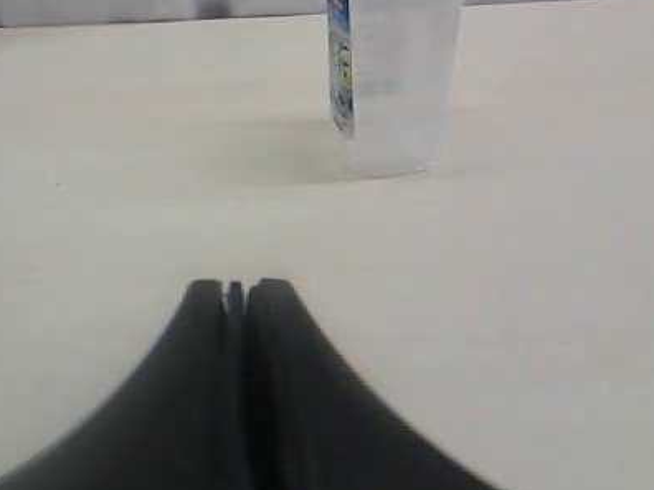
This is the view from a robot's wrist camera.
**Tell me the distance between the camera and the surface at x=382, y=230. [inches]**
~17.4 inches.

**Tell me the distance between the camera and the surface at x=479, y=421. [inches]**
~13.6 inches.

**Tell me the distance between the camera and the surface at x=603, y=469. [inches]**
~13.0 inches.

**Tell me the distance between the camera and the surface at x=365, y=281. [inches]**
~16.1 inches.

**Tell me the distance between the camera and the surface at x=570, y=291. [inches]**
~16.0 inches.

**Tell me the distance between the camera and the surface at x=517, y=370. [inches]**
~14.4 inches.

